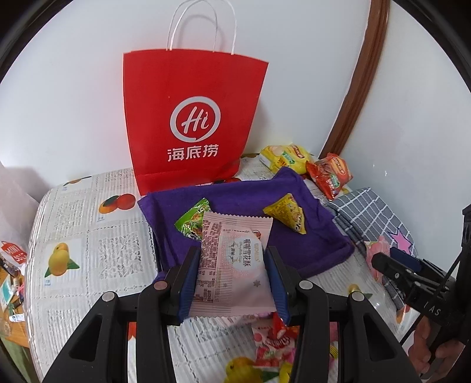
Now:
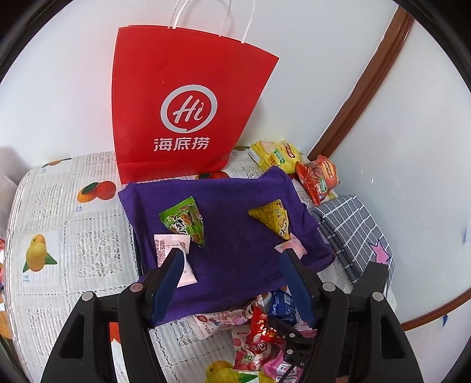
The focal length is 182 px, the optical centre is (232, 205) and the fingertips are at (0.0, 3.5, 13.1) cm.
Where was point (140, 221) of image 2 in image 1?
[159, 223]
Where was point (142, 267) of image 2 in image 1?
[162, 266]
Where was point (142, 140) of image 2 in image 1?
[156, 151]
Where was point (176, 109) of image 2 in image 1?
[183, 120]
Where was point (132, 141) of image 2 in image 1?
[147, 153]
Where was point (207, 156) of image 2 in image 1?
[218, 163]
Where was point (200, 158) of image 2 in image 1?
[212, 166]
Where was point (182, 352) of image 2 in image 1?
[202, 349]
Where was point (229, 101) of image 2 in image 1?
[230, 108]
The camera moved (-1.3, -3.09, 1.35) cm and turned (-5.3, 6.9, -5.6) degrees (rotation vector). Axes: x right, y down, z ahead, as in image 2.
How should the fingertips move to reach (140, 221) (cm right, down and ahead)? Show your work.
Match in image 1: (159, 223)
Lens distortion: small
Corrected for the turn = (159, 223) rotated by (5.3, -6.9, 5.6) degrees = (132, 198)
Disparity in y = 198 - 221 = -23 px
Pixels from centre = 198 - 205 = -7 px
Depth = (focal length × move down - pixels from centre × move ahead) / disparity = (182 × (-3.09) - (-7) × 1.35) / (-23) = (-562.38 - (-9.45)) / (-23) = -552.93 / (-23) = 24.0 cm
Right of the camera ≈ -13.4 cm
Down from the camera ≈ 2.3 cm
From the fingertips = (right, down, depth) - fingertips = (-13.4, 2.3, 24.0) - (0.0, 3.5, 13.1) = (-13.4, -1.2, 10.9) cm
Is that point where the fingertips would close? no
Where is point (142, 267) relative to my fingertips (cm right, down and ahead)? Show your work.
Match in image 1: (162, 266)
Lens distortion: too large to triangulate
Depth ≈ 20.5 cm
Right of the camera ≈ -11.6 cm
Down from the camera ≈ 8.0 cm
From the fingertips = (right, down, depth) - fingertips = (-11.6, 8.0, 20.5) - (0.0, 3.5, 13.1) = (-11.6, 4.5, 7.4) cm
Is that point where the fingertips would close? no
